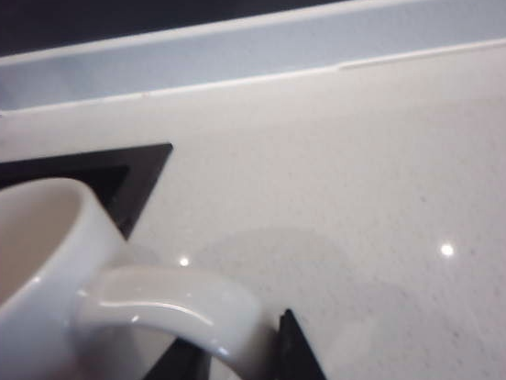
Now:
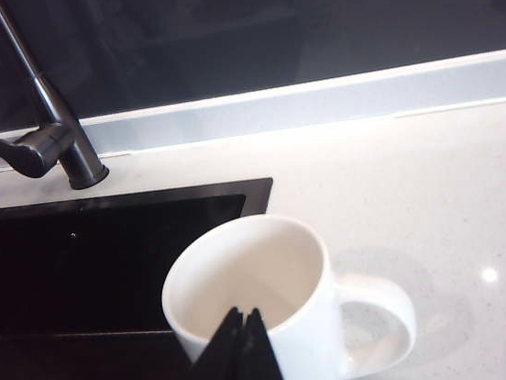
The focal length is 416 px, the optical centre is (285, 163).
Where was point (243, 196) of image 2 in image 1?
[125, 168]
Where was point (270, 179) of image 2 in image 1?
[169, 146]
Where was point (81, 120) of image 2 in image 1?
out of view
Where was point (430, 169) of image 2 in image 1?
[379, 132]
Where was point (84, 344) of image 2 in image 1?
out of view
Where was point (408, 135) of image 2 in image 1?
[354, 91]
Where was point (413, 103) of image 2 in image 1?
[363, 52]
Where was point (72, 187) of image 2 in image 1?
out of view
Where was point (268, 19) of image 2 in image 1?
out of view
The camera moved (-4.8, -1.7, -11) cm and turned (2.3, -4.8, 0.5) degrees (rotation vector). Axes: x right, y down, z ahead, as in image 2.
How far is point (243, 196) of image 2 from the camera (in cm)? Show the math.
Same point in image 1: (125, 168)
Lens distortion: small
With the camera's turn undone = (125, 168) rotated by (-2.3, 4.8, -0.5) degrees = (164, 186)
Disparity in x = 164 − 243 = -79 px
Pixels from centre = 164 − 285 = -121 px
Depth = (focal length × move right − pixels from centre × move ahead) ÷ disparity = (416 × (-4.8) − (-121) × (-11)) ÷ (-79) = (-1996.8 − 1331) ÷ (-79) = -3327.8 ÷ (-79) = 42.1 cm
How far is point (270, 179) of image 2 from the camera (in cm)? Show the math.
Same point in image 1: (169, 146)
Lens distortion: small
With the camera's turn undone = (169, 146) rotated by (-2.3, 4.8, -0.5) degrees = (206, 164)
Disparity in x = 206 − 270 = -64 px
Pixels from centre = 206 − 285 = -79 px
Depth = (focal length × move right − pixels from centre × move ahead) ÷ disparity = (416 × (-4.8) − (-79) × (-11)) ÷ (-64) = (-1996.8 − 869) ÷ (-64) = -2865.8 ÷ (-64) = 44.8 cm
